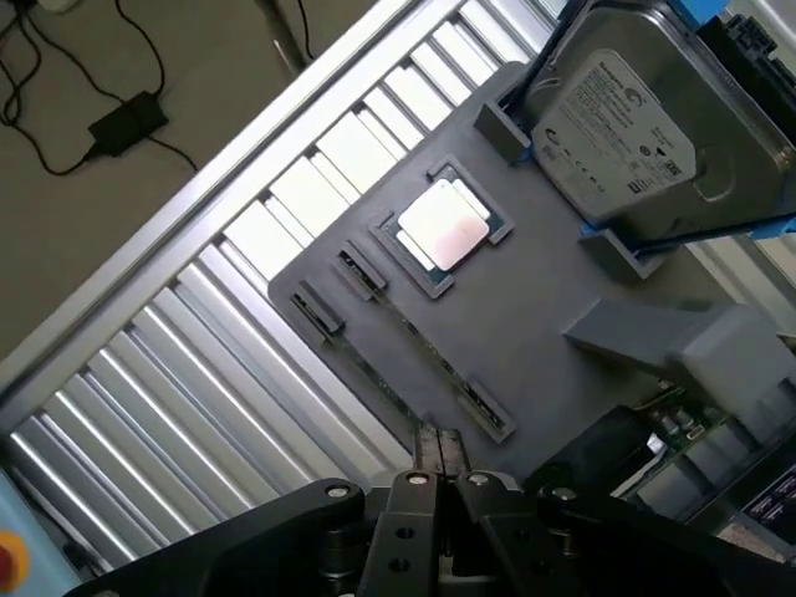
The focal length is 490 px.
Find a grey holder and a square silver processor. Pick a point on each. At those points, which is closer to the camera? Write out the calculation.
Grey holder: pixel (723, 353), depth ~ 15.8 cm
Square silver processor: pixel (443, 224), depth ~ 28.0 cm
Compare the depths: 15.8 < 28.0
Answer: grey holder
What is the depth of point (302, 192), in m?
0.303
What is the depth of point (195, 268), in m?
0.308
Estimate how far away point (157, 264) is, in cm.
30.7
